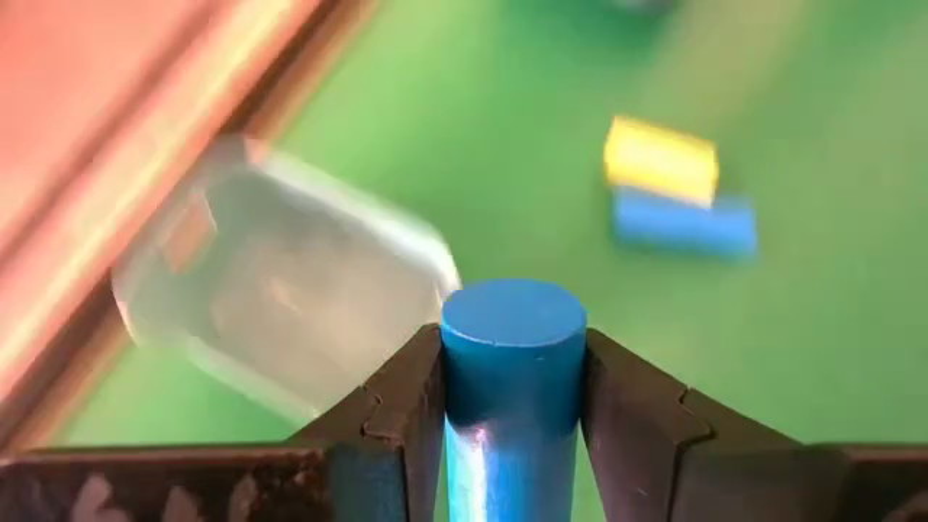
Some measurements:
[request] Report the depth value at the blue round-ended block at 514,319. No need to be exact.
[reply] Looks like 9 cm.
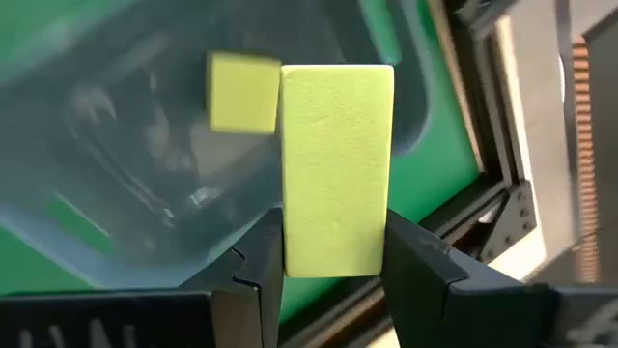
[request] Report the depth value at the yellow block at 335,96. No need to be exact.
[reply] Looks like 8 cm.
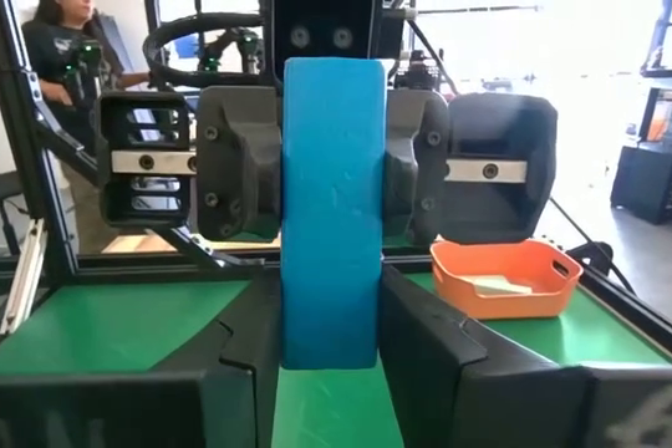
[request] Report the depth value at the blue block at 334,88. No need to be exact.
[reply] Looks like 10 cm.
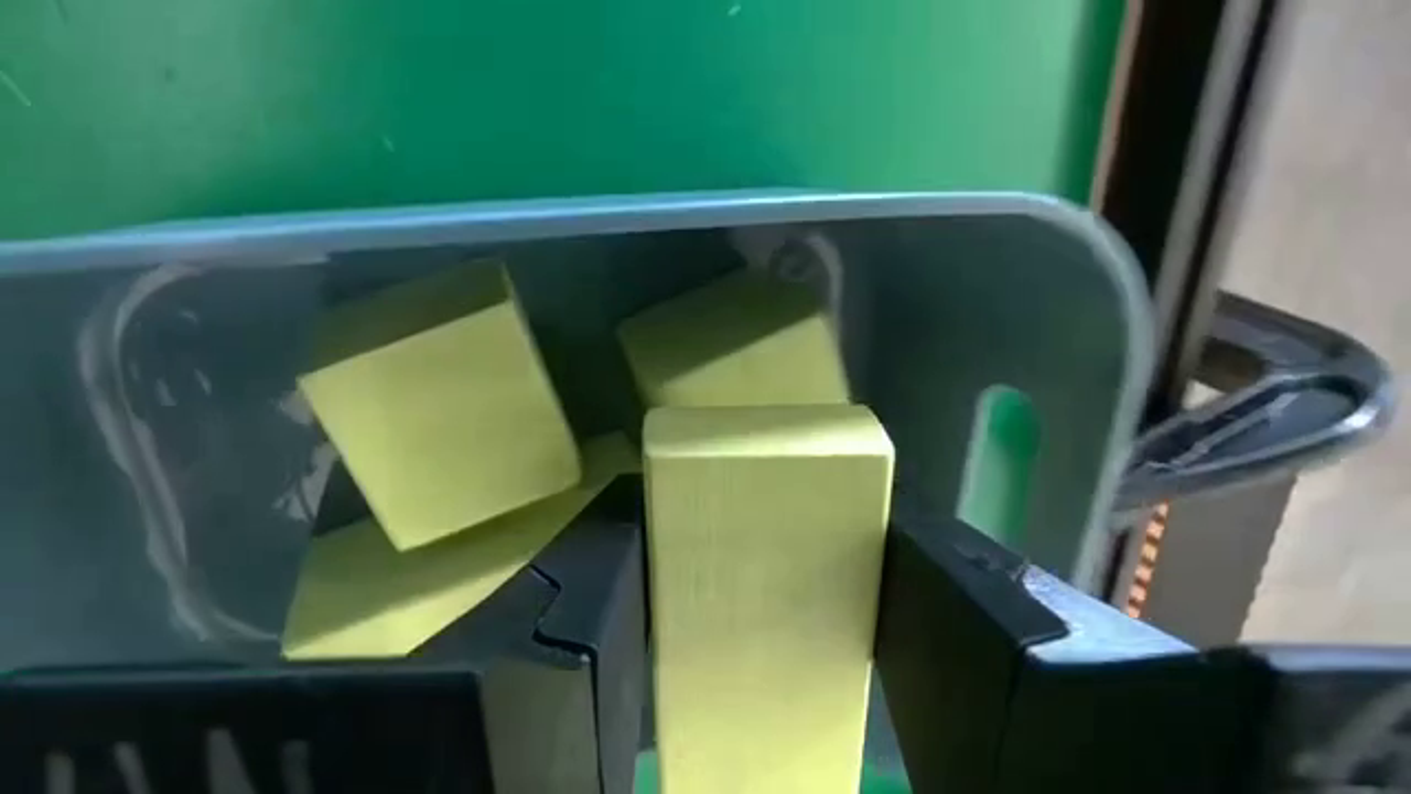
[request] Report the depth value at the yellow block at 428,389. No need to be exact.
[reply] Looks like 11 cm.
